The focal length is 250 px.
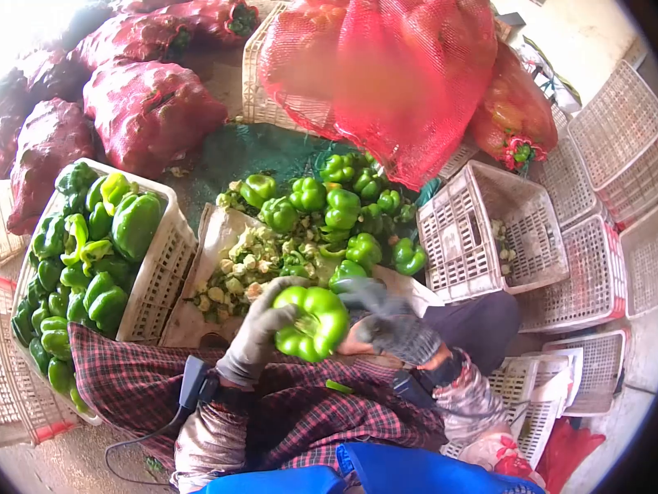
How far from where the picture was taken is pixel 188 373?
246 mm

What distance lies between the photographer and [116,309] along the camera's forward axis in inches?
11.71

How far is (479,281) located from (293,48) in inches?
25.59

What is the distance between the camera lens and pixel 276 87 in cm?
41.6

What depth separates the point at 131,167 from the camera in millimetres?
541

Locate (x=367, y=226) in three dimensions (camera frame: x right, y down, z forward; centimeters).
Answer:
(11.3, -5.9, 73.9)

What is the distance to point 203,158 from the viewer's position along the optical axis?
0.750 m

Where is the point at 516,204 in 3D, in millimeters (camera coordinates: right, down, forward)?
(756, -154, 797)

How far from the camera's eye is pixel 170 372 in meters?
0.287

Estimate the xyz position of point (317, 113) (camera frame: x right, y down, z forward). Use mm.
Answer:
(-20, -286, 490)

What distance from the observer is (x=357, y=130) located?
485mm

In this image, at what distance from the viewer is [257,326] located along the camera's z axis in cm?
26.9

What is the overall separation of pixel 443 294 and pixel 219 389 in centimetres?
62.6

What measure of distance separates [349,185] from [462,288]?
45.4cm

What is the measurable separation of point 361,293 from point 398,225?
538 millimetres

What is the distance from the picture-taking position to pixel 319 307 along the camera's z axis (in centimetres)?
28.4
